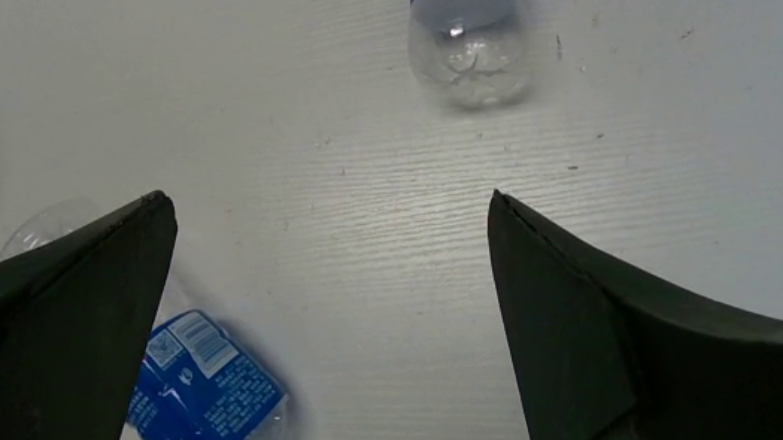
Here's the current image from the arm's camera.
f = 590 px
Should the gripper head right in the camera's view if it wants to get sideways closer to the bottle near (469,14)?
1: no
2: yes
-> 2
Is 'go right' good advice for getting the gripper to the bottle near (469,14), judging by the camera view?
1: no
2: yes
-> 2
